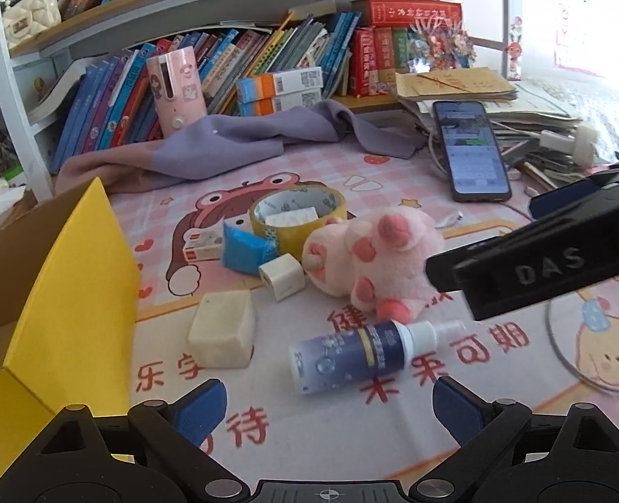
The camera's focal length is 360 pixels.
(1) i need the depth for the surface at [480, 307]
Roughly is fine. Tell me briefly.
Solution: Measured from the camera, the surface at [480, 307] is 4 in away.
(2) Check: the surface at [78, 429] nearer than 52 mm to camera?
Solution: Nope
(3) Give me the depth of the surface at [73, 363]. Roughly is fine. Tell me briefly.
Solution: Looking through the camera, the surface at [73, 363] is about 7 in away.
